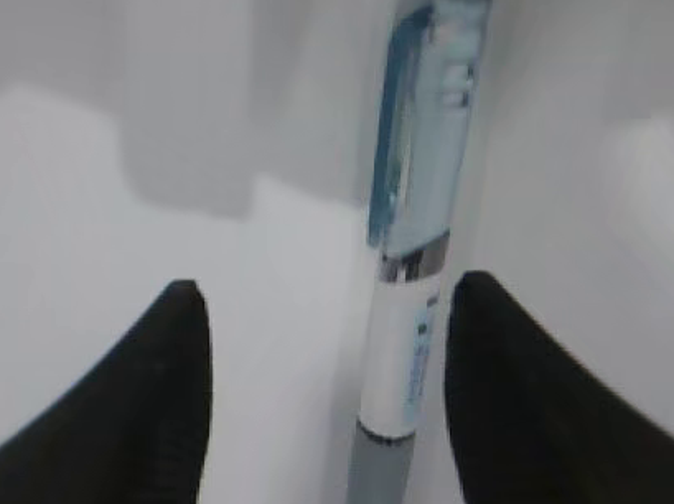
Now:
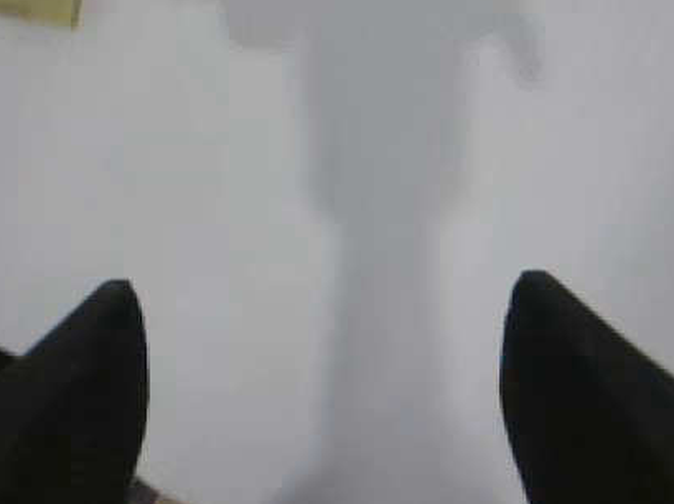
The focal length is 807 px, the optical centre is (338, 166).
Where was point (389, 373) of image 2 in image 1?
out of view
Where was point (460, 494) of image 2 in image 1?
out of view
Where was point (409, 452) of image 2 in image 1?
out of view
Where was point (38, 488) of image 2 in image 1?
on the gripper
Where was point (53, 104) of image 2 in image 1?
out of view
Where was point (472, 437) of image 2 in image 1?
out of view
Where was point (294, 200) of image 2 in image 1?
out of view
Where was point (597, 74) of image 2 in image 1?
out of view
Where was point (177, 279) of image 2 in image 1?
out of view
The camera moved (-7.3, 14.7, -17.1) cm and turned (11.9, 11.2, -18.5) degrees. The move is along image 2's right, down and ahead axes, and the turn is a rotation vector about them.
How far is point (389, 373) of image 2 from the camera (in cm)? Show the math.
In image 1: out of view, so can't triangulate
Depth by eye ≈ 33.2 cm
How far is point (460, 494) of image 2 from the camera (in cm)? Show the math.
In image 1: out of view, so can't triangulate
Depth by eye ≈ 34.0 cm
